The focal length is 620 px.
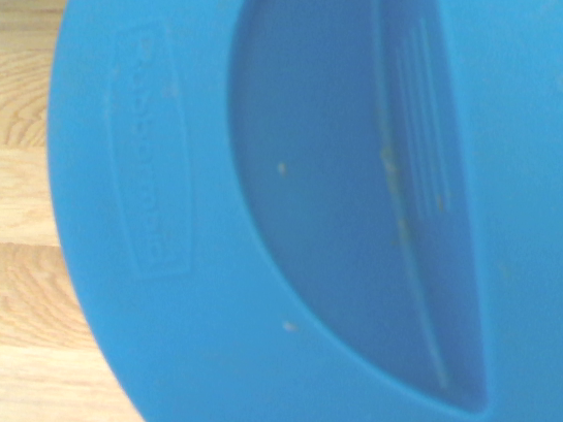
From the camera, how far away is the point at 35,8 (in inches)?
13.05

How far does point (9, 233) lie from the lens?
321mm

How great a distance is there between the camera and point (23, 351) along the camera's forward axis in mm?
316

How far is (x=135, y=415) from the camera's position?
1.030 ft

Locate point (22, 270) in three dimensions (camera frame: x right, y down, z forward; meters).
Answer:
(-0.131, 0.030, 0.320)

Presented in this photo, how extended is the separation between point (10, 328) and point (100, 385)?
0.05 metres

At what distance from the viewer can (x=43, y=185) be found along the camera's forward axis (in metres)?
0.33

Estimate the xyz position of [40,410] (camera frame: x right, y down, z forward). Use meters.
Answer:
(-0.119, 0.098, 0.314)

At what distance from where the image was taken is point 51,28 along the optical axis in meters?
0.33

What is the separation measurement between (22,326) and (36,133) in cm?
9.8

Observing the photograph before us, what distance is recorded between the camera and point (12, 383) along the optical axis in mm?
315

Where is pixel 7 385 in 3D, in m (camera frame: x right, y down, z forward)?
(-0.135, 0.086, 0.315)

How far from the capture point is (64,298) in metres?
0.32

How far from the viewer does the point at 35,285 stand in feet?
1.05
